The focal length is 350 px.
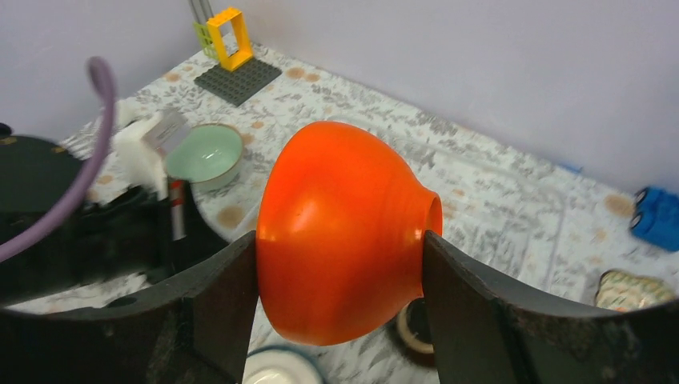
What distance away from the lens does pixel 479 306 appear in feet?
0.266

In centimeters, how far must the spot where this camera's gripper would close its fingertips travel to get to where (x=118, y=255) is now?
19.4

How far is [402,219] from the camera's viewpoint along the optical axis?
135mm

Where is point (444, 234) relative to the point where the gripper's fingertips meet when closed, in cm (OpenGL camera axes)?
(14.5, -3.6, -34.1)

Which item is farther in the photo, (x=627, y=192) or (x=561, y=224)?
(x=627, y=192)

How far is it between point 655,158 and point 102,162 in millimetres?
633

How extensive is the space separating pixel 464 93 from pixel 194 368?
583mm

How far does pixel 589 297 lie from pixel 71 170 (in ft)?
1.779

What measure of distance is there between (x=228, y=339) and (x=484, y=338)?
0.071 metres

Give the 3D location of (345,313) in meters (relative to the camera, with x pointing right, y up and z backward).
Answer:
(0.001, -0.043, -0.128)

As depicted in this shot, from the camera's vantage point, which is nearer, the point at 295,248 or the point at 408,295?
the point at 295,248

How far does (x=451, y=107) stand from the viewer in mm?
606

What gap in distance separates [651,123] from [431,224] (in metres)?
0.475

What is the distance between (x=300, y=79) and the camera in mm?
704

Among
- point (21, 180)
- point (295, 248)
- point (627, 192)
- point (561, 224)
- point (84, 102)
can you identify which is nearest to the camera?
point (295, 248)

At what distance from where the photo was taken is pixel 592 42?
416mm

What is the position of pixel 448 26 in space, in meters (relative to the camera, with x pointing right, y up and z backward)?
(0.155, 0.247, -0.502)

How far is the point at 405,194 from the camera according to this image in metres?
0.140

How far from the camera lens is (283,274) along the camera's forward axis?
0.124m

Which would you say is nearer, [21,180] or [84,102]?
[21,180]

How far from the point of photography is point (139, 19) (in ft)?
2.250

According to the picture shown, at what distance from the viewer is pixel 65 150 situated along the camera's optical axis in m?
0.203

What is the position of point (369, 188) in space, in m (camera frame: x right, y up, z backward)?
(0.010, 0.003, -0.131)

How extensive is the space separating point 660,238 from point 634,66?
8.95 inches

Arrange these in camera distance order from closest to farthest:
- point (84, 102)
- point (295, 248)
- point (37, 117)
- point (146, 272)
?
point (295, 248)
point (146, 272)
point (37, 117)
point (84, 102)

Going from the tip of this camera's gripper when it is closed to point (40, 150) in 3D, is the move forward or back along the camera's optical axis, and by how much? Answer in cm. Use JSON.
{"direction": "forward", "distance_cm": 4.4}

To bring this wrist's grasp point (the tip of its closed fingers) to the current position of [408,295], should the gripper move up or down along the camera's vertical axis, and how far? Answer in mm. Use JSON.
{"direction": "down", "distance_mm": 23}
